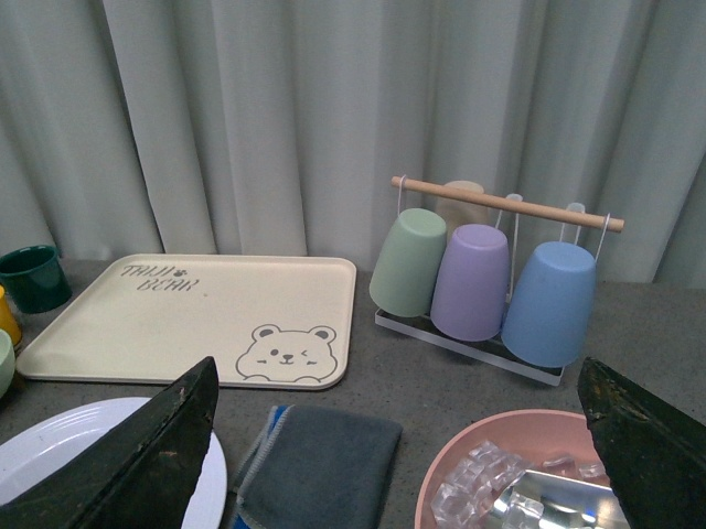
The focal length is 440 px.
Input: wrist camera: gripper needs up or down to point at the plate at (45, 446)?
Output: Down.
Input: how far are the fingertips from the cup rack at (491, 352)?
Output: Around 43.2 cm.
Input: fingertips to the pale green cup at (403, 281), forward component along the gripper's pointing direction only?
Output: Around 33.6 cm.
Input: How far forward, along the gripper's axis, is the plate at (45, 446) from the tips of the jaws?
Output: Around 18.1 cm.
Input: Give the horizontal offset in the image from the fingertips to the plate at (45, 446).
Output: 28.4 cm to the left.
Input: gripper has to go right for the pale green cup at (403, 281)? Answer yes or no.
Output: Yes.
